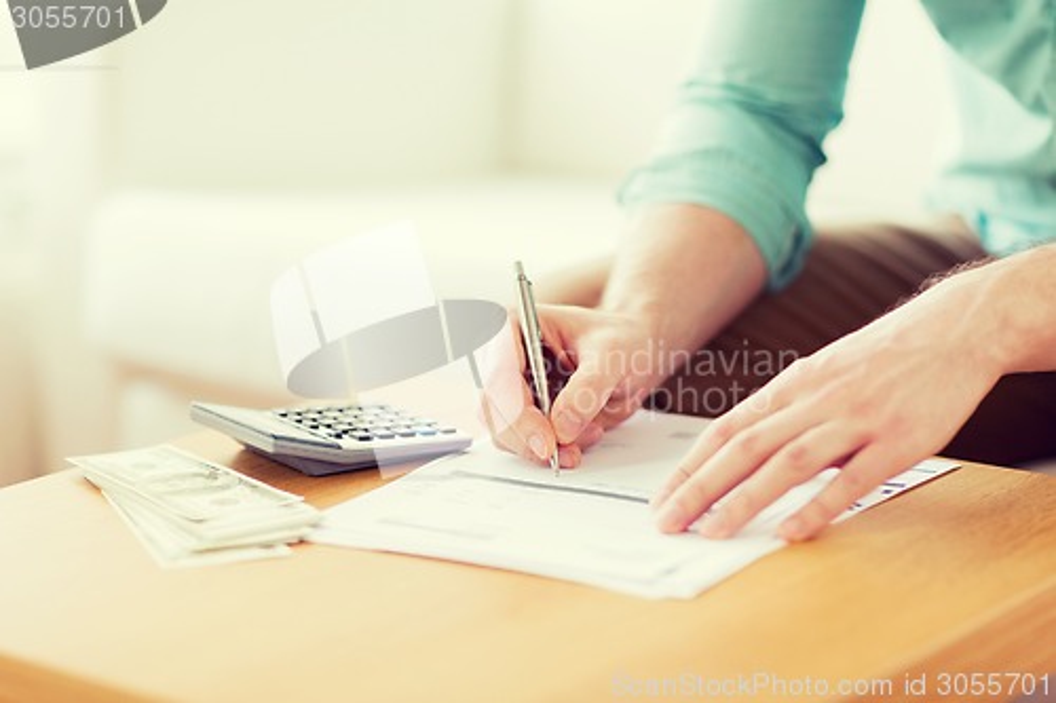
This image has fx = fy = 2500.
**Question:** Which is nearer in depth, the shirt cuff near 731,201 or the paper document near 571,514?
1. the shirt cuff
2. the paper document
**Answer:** 2

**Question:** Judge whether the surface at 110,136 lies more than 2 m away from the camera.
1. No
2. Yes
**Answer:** 2

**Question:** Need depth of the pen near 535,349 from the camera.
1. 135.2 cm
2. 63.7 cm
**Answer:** 1

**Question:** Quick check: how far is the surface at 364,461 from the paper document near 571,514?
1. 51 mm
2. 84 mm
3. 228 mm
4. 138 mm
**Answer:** 4

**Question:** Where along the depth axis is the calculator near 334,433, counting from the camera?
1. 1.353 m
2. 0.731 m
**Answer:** 1

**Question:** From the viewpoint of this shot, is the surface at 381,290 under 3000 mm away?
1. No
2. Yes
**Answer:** 2

